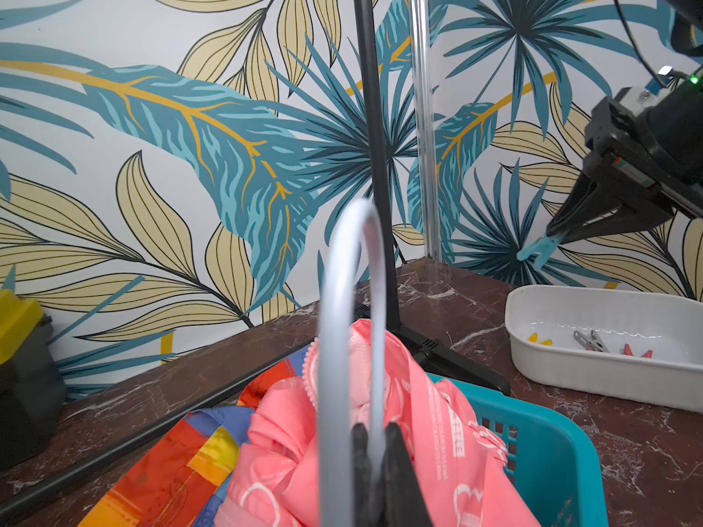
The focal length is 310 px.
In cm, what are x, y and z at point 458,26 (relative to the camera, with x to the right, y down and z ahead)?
(23.6, -48.7, 65.0)

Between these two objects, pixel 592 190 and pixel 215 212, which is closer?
pixel 592 190

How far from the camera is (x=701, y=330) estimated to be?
1.182 ft

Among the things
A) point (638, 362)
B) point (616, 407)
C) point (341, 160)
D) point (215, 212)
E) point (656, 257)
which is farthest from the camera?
point (341, 160)

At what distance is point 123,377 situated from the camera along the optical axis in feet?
1.93

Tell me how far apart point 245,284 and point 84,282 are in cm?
25.4

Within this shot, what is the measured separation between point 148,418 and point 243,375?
137 millimetres

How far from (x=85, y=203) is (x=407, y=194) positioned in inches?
26.31

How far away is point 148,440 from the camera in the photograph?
396 millimetres

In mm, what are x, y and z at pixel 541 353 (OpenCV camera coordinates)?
(234, 104, 360)

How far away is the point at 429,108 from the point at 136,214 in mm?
680

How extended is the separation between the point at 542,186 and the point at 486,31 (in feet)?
1.05

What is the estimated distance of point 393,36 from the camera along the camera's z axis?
725mm

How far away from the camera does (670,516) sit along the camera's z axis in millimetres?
238

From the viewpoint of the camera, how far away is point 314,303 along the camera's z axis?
701 mm

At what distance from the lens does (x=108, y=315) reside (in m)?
0.57

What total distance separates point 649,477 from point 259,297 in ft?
2.14

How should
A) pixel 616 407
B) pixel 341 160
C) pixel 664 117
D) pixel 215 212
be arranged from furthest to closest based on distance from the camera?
pixel 341 160 → pixel 215 212 → pixel 616 407 → pixel 664 117

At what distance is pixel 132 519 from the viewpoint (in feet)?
0.62

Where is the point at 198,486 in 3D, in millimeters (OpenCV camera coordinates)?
(-100, 138, 211)

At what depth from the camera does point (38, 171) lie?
0.49 metres

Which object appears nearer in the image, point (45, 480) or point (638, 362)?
point (638, 362)

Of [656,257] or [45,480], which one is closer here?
[45,480]
